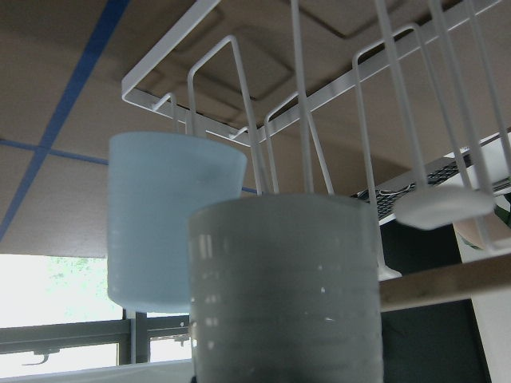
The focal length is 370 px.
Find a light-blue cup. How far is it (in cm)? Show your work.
Pixel: (165, 175)
Opposite edges: (170, 312), (179, 134)
Size in pixels = sqrt((179 - 170)^2 + (312 - 134)^2) = 178 px
Real size ≈ 8.3 cm
Depth = focal length * real size / size in pixels = 370 * 8.3 / 178 = 17.3 cm
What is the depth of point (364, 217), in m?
0.117
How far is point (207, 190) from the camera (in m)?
0.178
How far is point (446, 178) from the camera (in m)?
0.784
